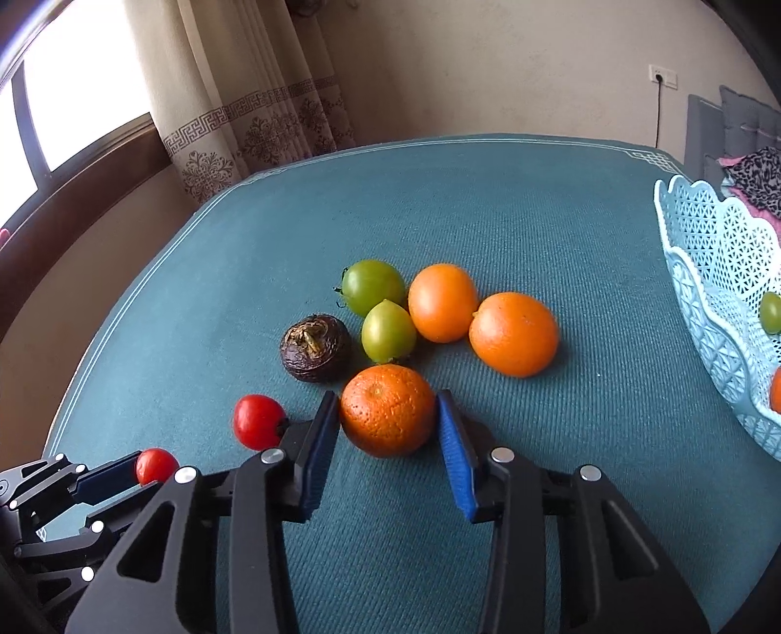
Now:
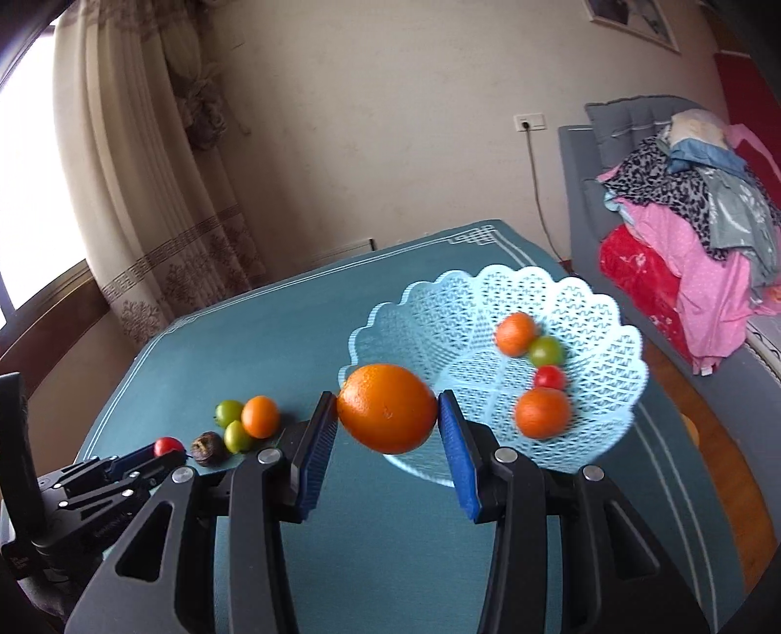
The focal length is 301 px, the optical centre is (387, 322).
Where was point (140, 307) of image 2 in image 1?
[209, 160]
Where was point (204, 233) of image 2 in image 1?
[295, 96]
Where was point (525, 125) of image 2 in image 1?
[658, 77]
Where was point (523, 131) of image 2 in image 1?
[655, 83]
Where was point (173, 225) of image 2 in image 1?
[262, 79]
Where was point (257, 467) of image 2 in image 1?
on the gripper
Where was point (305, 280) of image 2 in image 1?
[448, 142]
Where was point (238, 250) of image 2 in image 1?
[329, 122]
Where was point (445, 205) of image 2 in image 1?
[566, 126]
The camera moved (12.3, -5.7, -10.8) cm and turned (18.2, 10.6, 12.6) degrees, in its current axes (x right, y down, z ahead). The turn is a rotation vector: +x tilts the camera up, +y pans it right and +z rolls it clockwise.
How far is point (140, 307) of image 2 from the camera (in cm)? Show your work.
Match in image 1: (209, 160)
Lens distortion: too large to triangulate
Estimated depth: about 60.8 cm
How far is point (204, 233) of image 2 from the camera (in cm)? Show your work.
Match in image 1: (295, 96)
Lens distortion: too large to triangulate
Estimated depth: about 100.3 cm
